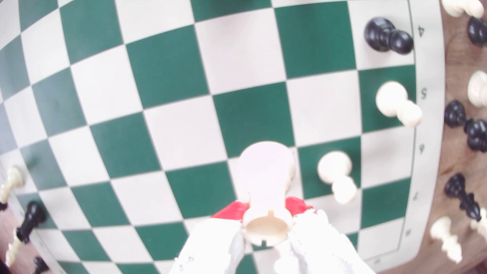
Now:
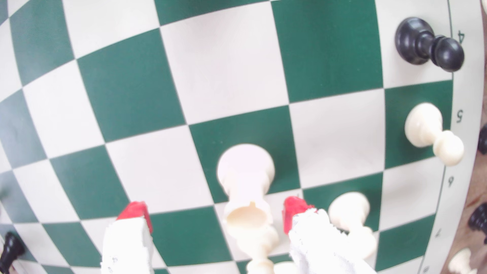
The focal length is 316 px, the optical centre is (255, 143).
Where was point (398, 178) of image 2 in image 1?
[374, 142]
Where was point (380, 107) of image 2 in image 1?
[355, 84]
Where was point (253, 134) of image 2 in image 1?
[259, 102]
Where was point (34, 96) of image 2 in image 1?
[81, 73]
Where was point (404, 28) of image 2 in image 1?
[371, 25]
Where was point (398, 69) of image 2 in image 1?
[368, 55]
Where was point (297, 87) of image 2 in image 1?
[292, 68]
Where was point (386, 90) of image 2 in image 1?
[359, 71]
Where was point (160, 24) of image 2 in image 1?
[195, 21]
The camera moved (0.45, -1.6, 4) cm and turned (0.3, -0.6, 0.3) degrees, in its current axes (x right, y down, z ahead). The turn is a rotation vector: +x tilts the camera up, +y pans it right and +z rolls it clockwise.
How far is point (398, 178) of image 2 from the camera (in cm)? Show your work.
In image 1: (374, 142)
Lens distortion: too large to triangulate
Depth ≈ 12.9 cm
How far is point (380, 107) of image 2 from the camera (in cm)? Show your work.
In image 1: (355, 84)
Lens distortion: too large to triangulate
Depth ≈ 11.2 cm
